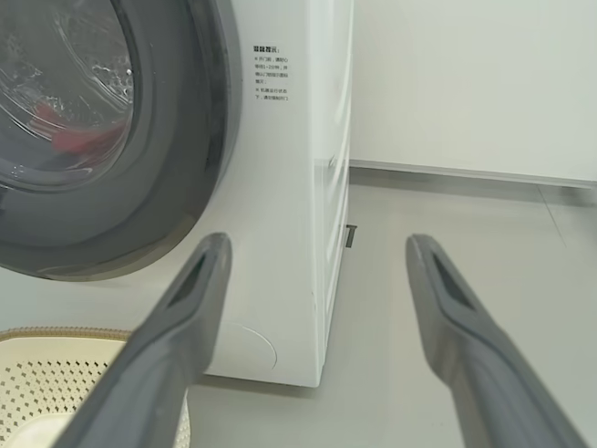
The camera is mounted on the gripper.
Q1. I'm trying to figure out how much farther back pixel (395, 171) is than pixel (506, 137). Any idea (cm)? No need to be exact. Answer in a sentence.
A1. The depth gap between pixel (506, 137) and the farther pixel (395, 171) is 20 centimeters.

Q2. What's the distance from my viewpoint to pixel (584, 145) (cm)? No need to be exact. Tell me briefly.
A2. The scene depth at pixel (584, 145) is 89 centimeters.

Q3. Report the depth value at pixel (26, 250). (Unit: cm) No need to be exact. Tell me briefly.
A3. The distance from the camera to pixel (26, 250) is 46 centimeters.

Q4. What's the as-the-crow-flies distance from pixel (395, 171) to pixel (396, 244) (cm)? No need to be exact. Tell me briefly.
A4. The estimated distance from pixel (396, 244) to pixel (395, 171) is 30 centimeters.

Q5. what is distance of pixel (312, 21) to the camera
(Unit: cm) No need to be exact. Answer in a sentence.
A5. From the look of it, pixel (312, 21) is 33 centimeters from the camera.

